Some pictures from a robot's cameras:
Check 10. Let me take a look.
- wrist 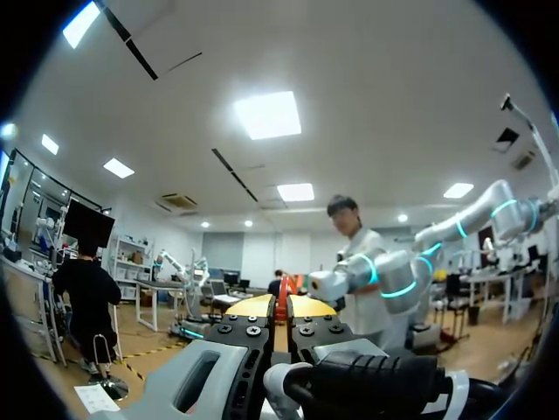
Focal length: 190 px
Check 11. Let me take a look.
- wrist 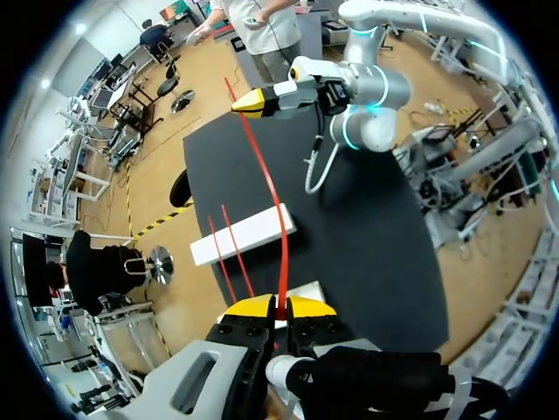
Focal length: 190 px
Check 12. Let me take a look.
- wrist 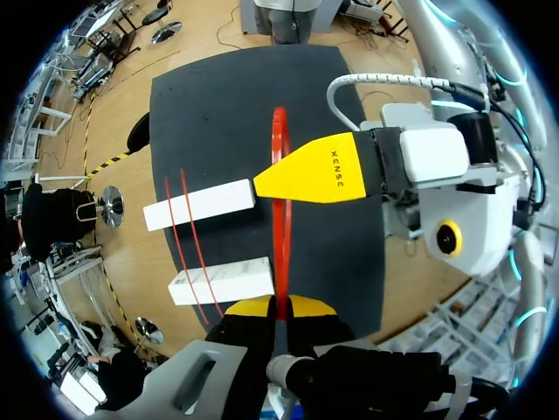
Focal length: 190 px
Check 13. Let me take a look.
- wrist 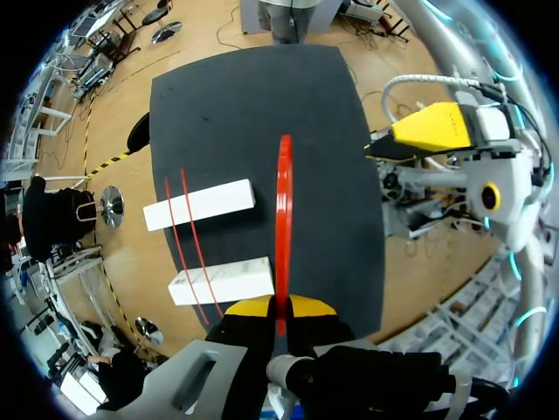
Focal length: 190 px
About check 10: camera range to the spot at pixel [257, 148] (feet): 7.4
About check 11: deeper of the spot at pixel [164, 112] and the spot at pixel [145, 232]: spot at pixel [164, 112]
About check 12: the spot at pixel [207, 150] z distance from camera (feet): 1.5
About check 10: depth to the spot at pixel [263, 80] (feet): 4.3
